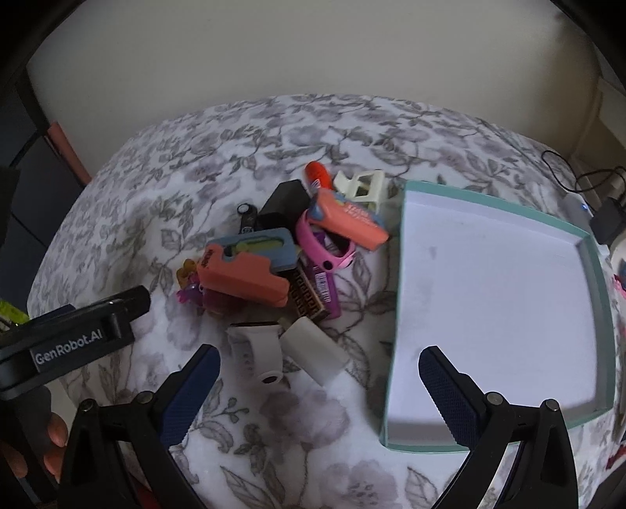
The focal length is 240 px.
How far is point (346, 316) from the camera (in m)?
0.19
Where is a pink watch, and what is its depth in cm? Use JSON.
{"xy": [312, 246], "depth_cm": 18.7}
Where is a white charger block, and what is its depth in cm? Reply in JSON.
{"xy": [305, 343], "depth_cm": 14.7}
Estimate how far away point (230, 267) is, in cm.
16.3
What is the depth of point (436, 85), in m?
0.33
